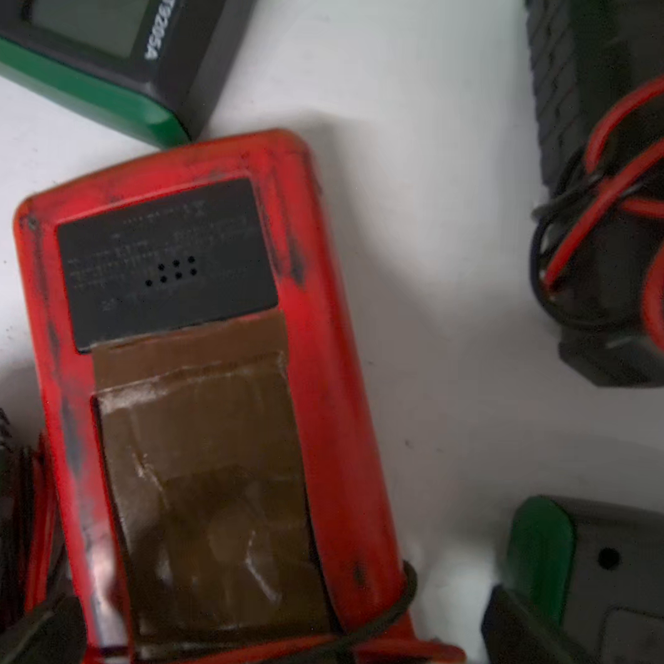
Question: Shifting the gripper to the camera's left: is that moving closer to the green multimeter at pixel (129,60)?
Answer: yes

Question: Would rotating the camera to the left push the red multimeter at pixel (179,245) further from the centre of view?
Answer: no

